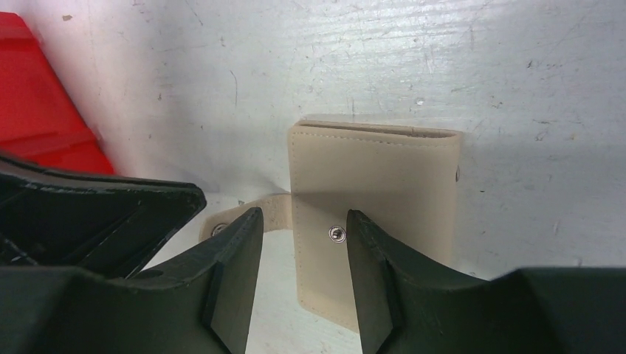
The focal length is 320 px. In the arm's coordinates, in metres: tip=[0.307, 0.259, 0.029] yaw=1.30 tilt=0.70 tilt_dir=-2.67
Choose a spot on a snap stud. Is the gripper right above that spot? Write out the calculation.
Snap stud: pixel (336, 233)
Going straight down, the gripper lands at: (317, 204)
Error right in the image ≈ 0.012 m
Error up in the image ≈ -0.012 m
Image right, in the arm's axes = (cos(yaw), sin(yaw)) = (cos(1.30), sin(1.30)) = (0.267, 0.964)
Image up, in the arm's axes = (-sin(yaw), cos(yaw)) = (-0.964, 0.267)
Move = error right × image right + error up × image up = 0.012 × (0.267, 0.964) + (-0.012) × (-0.964, 0.267) = (0.015, 0.008) m
New position = tip + move = (0.307, 0.259) + (0.015, 0.008) = (0.322, 0.267) m
Distance to move = √(0.015² + 0.008²) = 0.017 m
Lined up (within 0.02 m)? 0.017 < 0.02, so yes
